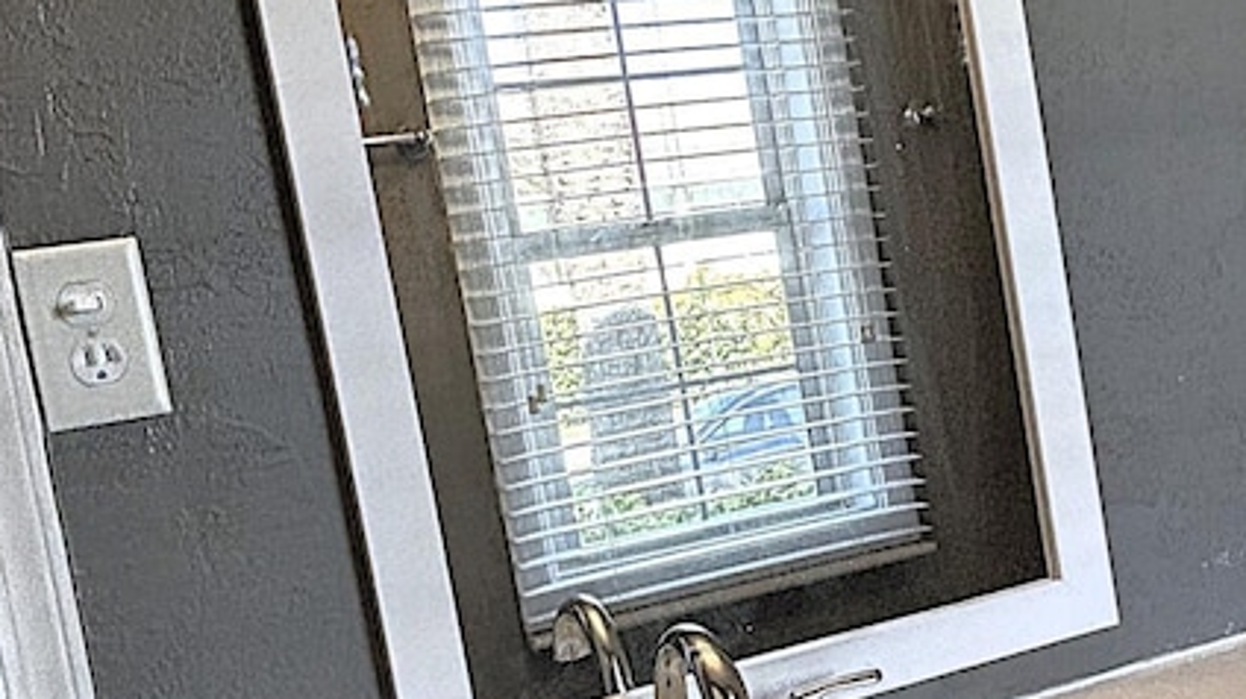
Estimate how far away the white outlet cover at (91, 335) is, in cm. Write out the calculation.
Edge pixels: (73, 243), (111, 427)
Actual size: about 12.9 cm
Size in the image = sqrt((111 - 73)^2 + (427 - 243)^2) = 188 px
Focal length: about 1840 px
Distance = focal length * actual size / size in the image = 1840 * 12.9 / 188 = 126.3 cm
